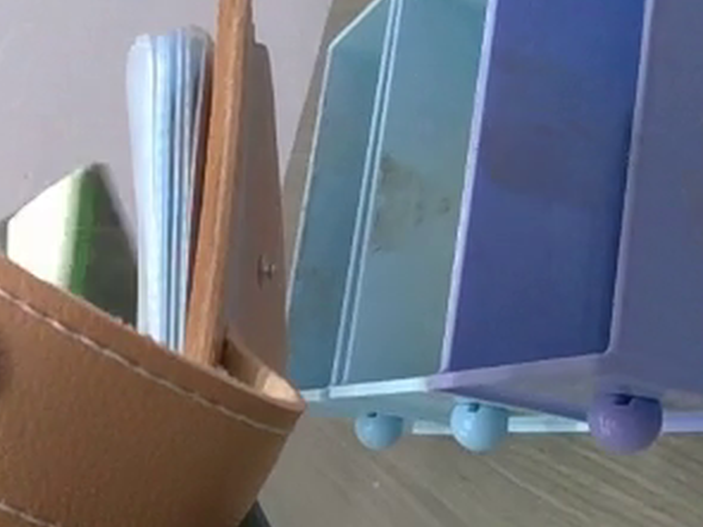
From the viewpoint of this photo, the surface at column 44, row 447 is 8.2cm away.
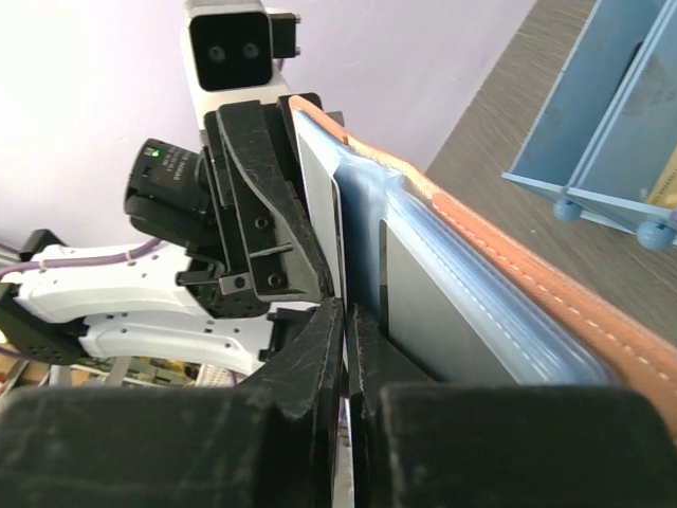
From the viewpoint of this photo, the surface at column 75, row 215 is 73.9cm away.
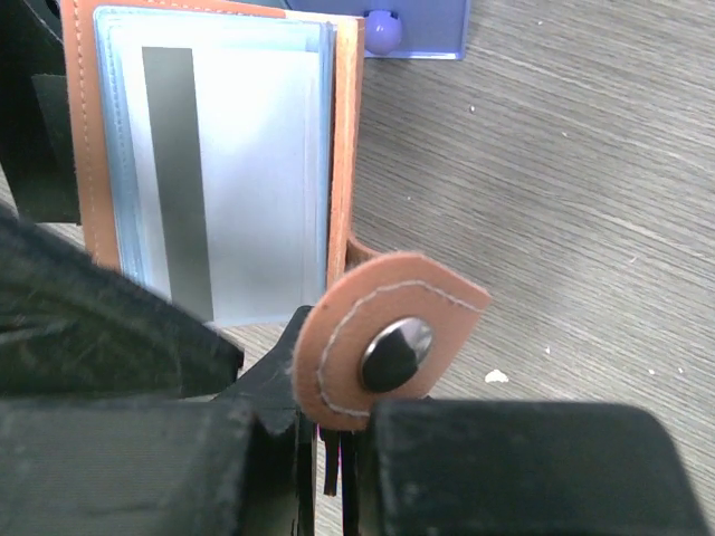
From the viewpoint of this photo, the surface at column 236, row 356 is 9.9cm away.
